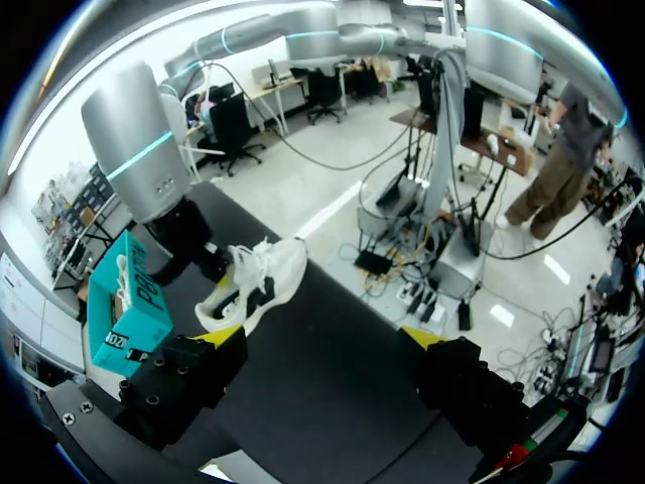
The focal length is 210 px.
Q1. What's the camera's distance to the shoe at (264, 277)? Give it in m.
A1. That's 0.41 m.

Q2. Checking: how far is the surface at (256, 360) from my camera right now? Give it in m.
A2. Roughly 0.38 m from the viewpoint.

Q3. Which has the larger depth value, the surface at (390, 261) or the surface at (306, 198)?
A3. The surface at (306, 198), I'd say.

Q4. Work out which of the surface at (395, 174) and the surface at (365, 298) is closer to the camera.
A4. The surface at (365, 298) is nearer the lens.

